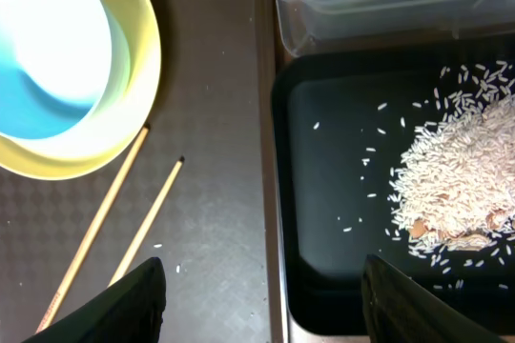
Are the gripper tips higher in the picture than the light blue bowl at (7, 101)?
No.
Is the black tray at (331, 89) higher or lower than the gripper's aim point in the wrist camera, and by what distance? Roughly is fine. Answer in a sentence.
Shift 31 millimetres up to line up.
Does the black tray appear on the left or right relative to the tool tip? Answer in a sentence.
That's right.
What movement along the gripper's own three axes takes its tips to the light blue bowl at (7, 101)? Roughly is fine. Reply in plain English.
About 188 millimetres to the left, 23 millimetres up and 156 millimetres forward.
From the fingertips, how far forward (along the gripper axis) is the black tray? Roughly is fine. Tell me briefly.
158 millimetres ahead.
